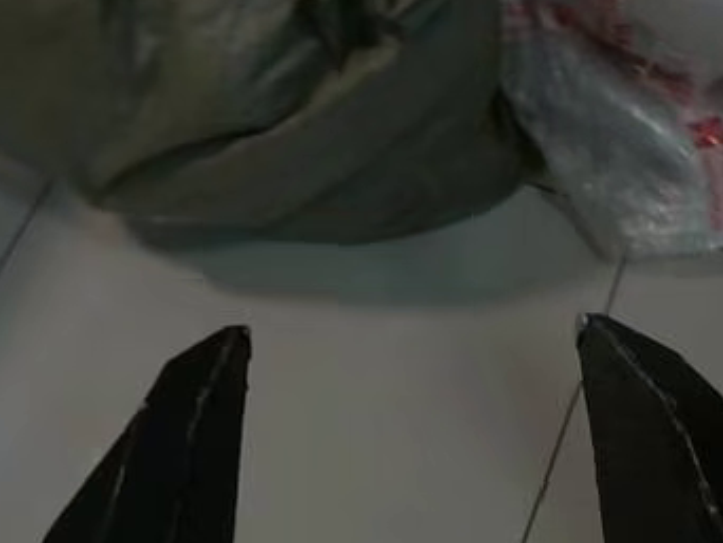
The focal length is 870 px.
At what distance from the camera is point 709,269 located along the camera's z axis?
31.13 inches

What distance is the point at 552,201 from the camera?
0.826 meters

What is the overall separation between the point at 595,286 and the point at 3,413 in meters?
0.561

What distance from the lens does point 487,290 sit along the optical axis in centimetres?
81.3

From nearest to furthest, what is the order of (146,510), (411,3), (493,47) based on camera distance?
(146,510)
(411,3)
(493,47)

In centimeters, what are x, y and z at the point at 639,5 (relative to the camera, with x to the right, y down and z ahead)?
(20.9, -20.0, 65.3)

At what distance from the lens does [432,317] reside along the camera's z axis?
812 millimetres

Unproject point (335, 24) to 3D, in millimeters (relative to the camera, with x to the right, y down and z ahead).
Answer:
(-16, -146, 512)

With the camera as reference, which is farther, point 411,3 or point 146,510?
point 411,3

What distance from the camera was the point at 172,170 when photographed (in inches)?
23.60

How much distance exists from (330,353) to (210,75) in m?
0.344

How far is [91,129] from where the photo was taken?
0.589m

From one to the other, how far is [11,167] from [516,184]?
51.6 centimetres

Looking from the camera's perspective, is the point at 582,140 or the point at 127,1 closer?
the point at 127,1

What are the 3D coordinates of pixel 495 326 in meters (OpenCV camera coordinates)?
(0.122, 0.050, 0.801)

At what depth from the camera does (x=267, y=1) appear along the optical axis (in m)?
0.521

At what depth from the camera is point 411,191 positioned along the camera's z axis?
76.7 centimetres

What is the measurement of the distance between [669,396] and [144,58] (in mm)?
508

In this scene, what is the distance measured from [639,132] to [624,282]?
140mm

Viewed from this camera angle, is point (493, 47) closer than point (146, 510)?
No

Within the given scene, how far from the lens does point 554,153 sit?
78.7cm

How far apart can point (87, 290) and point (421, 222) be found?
1.077ft

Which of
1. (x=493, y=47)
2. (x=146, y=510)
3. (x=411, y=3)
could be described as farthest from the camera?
(x=493, y=47)
